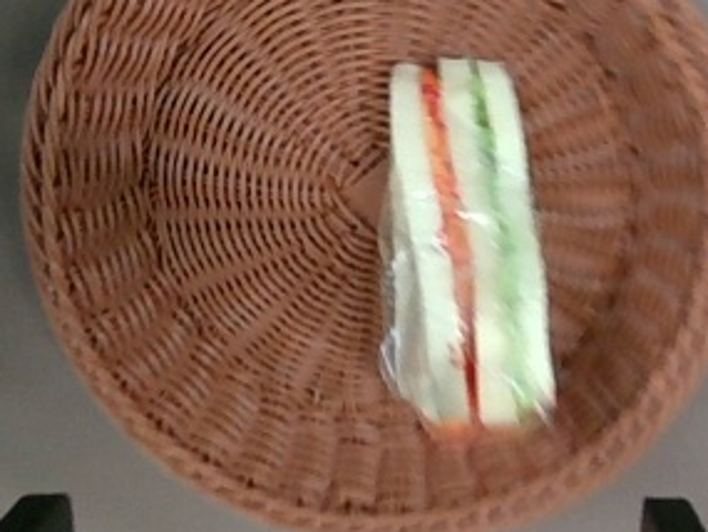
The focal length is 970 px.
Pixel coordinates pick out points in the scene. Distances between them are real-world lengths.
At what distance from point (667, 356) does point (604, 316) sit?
1.71 inches

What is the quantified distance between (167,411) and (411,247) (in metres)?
0.152

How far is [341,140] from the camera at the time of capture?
41.5cm

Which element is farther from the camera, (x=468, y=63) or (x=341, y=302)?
(x=341, y=302)

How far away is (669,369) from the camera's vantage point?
14.97 inches

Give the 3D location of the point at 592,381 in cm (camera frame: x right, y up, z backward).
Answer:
(10.3, -5.0, -41.3)

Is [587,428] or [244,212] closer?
[587,428]

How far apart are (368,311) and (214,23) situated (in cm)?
14.4

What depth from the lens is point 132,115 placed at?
42.3cm

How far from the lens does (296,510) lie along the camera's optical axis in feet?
1.397

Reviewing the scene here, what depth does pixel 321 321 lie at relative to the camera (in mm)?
443

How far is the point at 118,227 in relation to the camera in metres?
0.433

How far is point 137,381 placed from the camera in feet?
1.420

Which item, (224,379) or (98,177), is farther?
(224,379)

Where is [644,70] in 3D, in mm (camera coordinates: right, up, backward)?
(116, 78, -371)

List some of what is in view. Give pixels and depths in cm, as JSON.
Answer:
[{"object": "sandwich", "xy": [470, 244], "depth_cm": 34.6}, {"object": "round brown basket", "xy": [192, 215], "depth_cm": 44.1}]

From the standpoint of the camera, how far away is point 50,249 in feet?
1.349

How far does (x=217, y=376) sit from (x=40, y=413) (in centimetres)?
10.3
